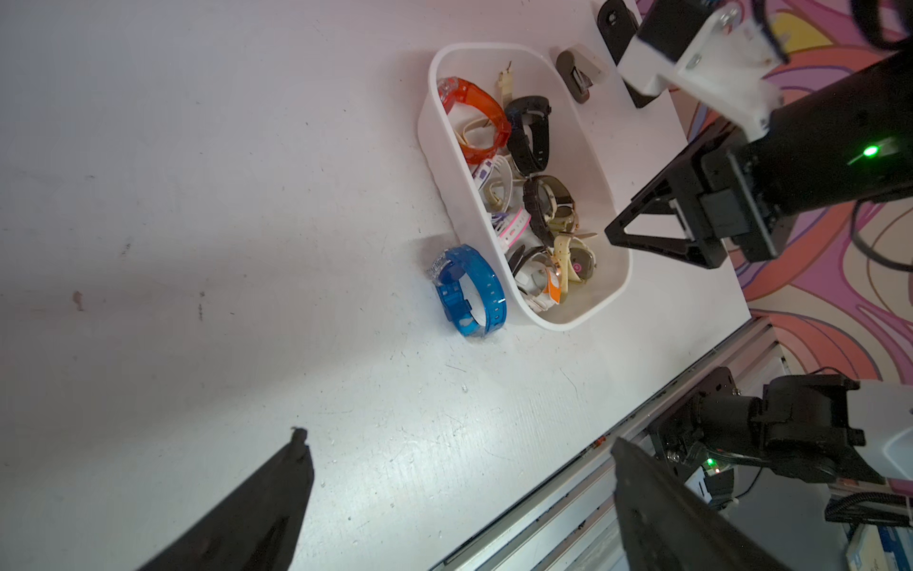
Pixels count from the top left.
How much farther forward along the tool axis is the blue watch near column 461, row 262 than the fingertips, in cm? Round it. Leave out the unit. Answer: 17
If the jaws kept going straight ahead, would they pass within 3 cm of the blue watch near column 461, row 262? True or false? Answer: true
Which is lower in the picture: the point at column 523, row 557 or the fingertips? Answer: the point at column 523, row 557
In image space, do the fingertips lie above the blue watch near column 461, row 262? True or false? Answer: false
